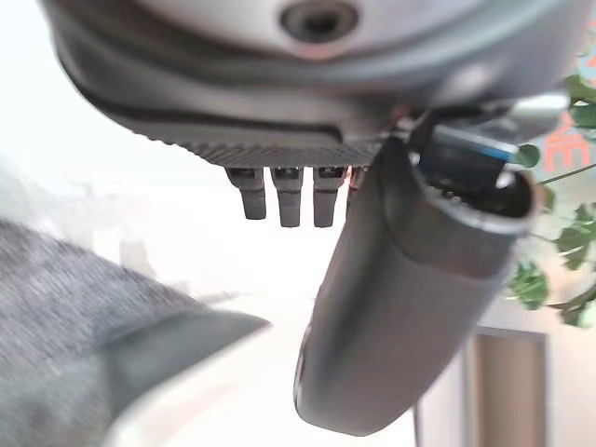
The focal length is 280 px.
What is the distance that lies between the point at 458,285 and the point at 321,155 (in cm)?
4.6

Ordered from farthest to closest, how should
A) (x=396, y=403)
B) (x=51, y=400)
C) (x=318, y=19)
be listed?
1. (x=51, y=400)
2. (x=396, y=403)
3. (x=318, y=19)

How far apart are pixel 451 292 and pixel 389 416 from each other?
1.69 inches

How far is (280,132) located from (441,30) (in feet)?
0.105

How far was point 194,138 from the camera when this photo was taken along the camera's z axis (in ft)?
0.215

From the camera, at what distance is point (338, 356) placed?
64 millimetres

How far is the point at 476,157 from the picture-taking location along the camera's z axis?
0.048 m

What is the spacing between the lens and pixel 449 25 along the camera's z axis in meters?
0.040

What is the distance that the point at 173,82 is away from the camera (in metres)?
0.050

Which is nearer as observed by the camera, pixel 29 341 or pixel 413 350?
pixel 413 350

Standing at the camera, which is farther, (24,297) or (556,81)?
(24,297)

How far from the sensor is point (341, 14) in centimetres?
4.1

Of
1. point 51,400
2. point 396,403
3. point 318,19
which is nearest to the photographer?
point 318,19

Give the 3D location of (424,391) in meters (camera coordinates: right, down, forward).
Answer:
(0.025, 0.035, 0.063)

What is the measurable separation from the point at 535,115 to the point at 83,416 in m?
0.240

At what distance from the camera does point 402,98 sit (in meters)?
0.047

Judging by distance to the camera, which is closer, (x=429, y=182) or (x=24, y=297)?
(x=429, y=182)

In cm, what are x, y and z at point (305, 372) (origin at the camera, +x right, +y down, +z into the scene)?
(-0.1, 3.7, 7.7)

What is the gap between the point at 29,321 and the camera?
159 millimetres

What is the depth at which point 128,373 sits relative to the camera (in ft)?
0.757

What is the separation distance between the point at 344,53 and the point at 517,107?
1.17 inches

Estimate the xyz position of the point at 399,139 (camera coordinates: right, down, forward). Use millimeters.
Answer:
(17, -18, 53)

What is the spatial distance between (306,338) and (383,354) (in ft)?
0.078
